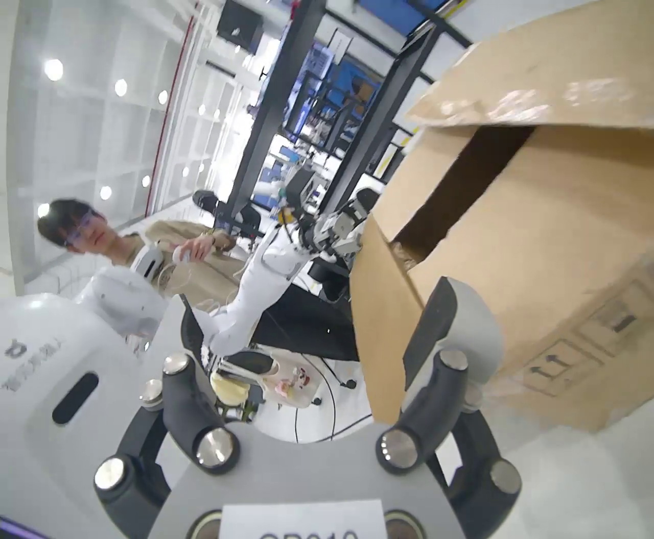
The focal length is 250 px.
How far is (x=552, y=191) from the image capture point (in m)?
0.138

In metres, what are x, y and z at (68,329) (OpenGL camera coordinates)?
(-0.324, -0.085, -0.293)

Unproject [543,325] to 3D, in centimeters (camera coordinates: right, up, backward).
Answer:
(11.0, -3.1, -11.8)

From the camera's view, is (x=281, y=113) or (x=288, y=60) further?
(x=281, y=113)

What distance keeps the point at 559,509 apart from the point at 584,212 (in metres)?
0.241

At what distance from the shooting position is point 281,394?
1395 millimetres

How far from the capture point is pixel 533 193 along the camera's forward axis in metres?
0.149

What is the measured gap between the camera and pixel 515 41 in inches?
7.65

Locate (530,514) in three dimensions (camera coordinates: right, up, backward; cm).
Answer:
(17.9, -21.9, -18.7)

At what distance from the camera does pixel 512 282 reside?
0.141m

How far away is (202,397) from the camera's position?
0.070 m

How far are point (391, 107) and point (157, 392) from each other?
82.0 cm

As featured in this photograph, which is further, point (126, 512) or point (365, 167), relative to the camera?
point (365, 167)

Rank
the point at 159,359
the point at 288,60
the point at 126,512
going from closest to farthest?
the point at 126,512 < the point at 159,359 < the point at 288,60

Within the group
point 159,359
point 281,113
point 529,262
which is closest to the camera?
point 159,359

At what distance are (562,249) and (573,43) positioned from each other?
0.140 metres

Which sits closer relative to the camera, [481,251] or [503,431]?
[481,251]

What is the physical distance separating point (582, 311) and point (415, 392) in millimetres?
98

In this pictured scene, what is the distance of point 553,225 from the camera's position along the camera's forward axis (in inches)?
5.15

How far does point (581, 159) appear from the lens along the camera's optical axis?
0.128m

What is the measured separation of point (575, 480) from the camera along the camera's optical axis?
6.77 inches

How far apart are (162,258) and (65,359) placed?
0.651m

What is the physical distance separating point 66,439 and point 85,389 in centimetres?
5.6
